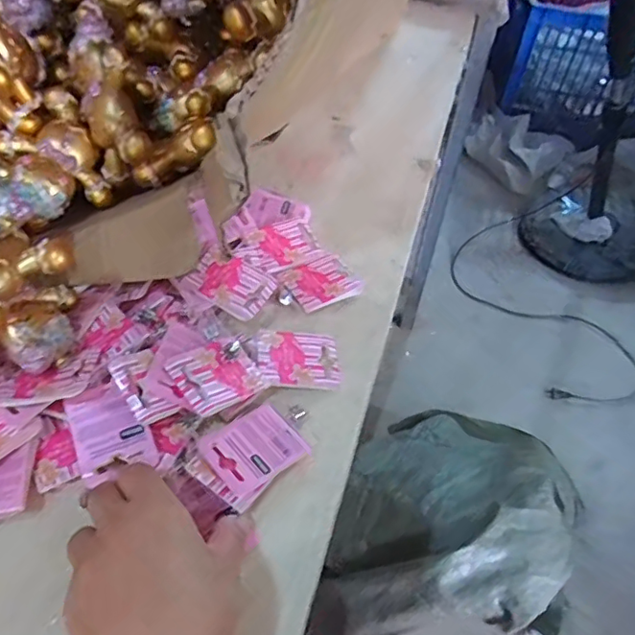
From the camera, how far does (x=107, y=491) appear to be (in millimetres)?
310

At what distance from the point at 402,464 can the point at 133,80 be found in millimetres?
728

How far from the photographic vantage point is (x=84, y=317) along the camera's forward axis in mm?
404

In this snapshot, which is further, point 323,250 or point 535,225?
point 535,225

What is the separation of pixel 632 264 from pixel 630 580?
1437 millimetres

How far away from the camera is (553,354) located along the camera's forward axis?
1.652 meters

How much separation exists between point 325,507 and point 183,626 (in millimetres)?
137

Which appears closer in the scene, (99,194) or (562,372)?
(99,194)

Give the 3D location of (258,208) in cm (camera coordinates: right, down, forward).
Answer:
(-5.4, -9.9, 52.1)

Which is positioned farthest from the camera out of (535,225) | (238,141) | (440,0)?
(535,225)

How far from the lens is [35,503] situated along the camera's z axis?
1.099ft

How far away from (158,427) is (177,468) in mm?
30

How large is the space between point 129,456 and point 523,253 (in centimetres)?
197.6

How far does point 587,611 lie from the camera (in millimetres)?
1158

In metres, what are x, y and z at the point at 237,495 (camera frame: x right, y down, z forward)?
(-0.048, 0.107, 0.338)

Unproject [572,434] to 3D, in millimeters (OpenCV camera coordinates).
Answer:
(684, 315, 1563)

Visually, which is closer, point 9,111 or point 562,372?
point 9,111

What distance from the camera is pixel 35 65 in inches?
17.89

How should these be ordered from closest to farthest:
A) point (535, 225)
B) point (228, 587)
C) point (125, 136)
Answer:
point (228, 587) < point (125, 136) < point (535, 225)

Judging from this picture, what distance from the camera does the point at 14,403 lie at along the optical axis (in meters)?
0.340

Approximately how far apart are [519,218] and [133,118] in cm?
195.2

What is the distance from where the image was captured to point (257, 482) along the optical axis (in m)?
0.346

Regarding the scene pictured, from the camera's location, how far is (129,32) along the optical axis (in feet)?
1.550
